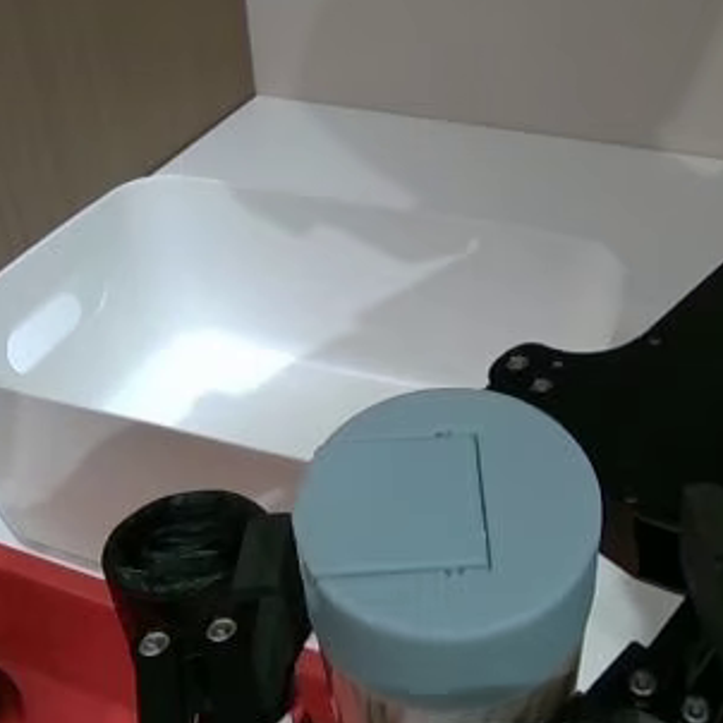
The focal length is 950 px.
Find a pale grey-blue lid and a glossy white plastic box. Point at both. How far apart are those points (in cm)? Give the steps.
Pale grey-blue lid: at (451, 508), depth ≈ 14.5 cm
Glossy white plastic box: at (190, 336), depth ≈ 59.3 cm
Gap across the image ≈ 16.6 cm
Depth gap = 59.3 - 14.5 = 44.8 cm
Distance = sqrt(gap across the image^2 + depth gap^2) = sqrt(16.6^2 + 44.8^2) = 47.8 cm
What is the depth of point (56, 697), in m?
0.39
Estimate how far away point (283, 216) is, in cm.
55.0
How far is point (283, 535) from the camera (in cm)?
16.5
